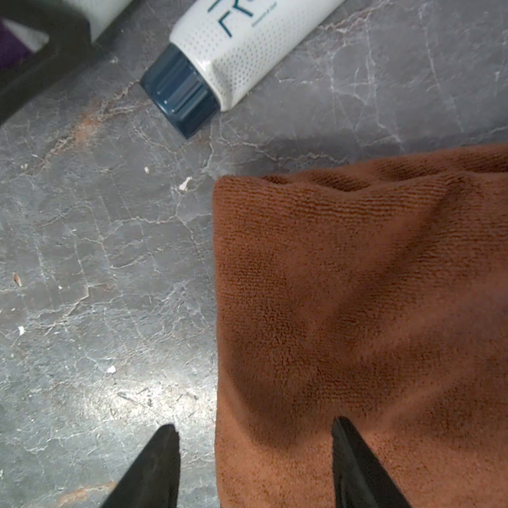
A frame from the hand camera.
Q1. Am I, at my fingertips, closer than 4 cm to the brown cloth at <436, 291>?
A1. No.

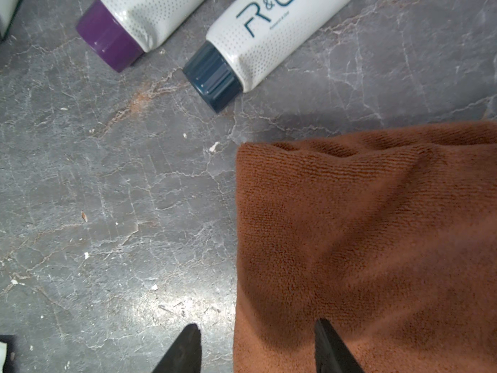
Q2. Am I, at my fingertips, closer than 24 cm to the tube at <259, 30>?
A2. Yes.

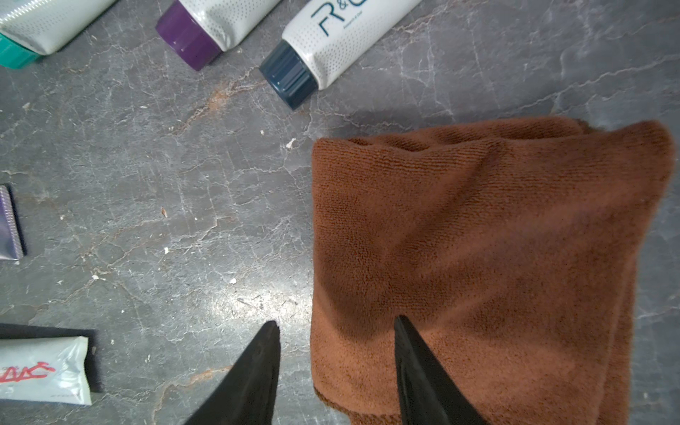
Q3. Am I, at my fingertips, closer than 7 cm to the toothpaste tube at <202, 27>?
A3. No.

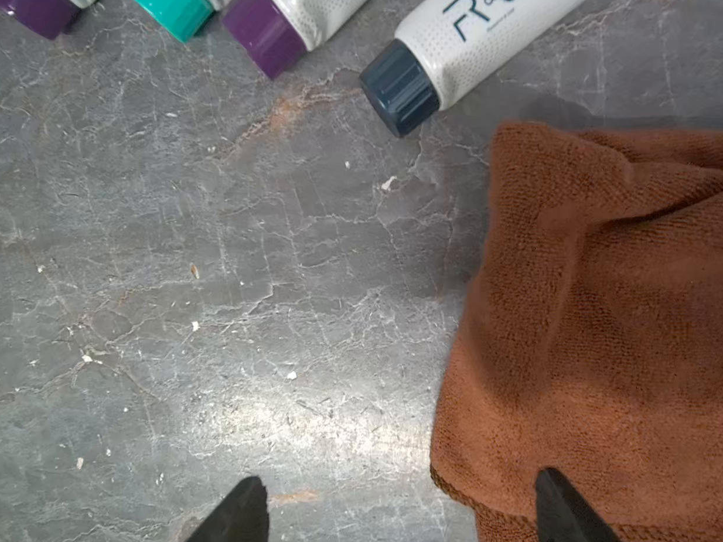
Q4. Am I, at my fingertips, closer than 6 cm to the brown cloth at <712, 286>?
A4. No.

